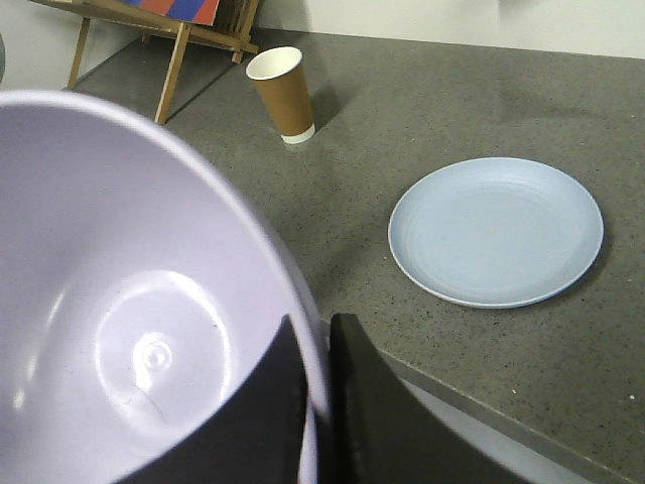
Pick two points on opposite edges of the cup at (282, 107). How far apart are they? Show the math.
Actual span ~ 14.6 cm
Endpoints: (271, 50), (289, 143)
Span in the image = sqrt((289 - 271)**2 + (143 - 50)**2) = 95 px
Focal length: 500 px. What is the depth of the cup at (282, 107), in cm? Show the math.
Depth = focal length * actual span / span in the image = 500 * 14.6 / 95 = 76.8 cm
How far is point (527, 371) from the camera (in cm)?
45.7
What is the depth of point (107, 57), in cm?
130.8
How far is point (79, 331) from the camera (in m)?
0.162
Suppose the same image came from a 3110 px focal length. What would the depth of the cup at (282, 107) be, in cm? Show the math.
Depth = focal length * actual span / span in the image = 3110 * 14.6 / 95 = 478.0 cm
